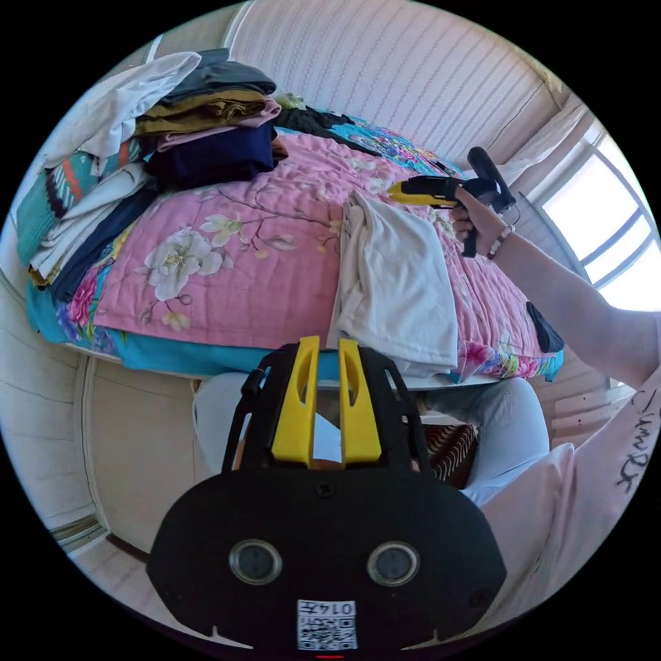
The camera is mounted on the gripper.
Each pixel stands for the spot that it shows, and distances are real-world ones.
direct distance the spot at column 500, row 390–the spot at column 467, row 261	43.5 cm
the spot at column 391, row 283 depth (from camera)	35.6 cm
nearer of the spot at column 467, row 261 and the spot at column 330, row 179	the spot at column 330, row 179
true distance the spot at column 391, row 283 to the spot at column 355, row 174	46.6 cm
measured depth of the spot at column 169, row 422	65.2 cm
